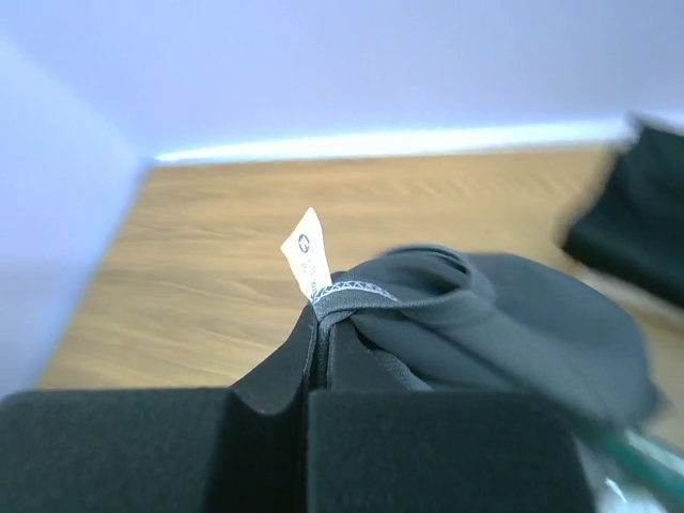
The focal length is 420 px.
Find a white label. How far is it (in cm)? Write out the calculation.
Position in the image: (302, 248)
Endpoints: (289, 264), (324, 247)
Size in the image = √((324 − 289)² + (264 − 247)²) = 39 px
Actual size ≈ 1.4 cm
Depth = focal length × actual size ÷ size in the image = 420 × 1.4 ÷ 39 = 15.1 cm
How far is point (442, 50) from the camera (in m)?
0.494
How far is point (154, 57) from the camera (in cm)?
65.0
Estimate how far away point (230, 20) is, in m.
0.545
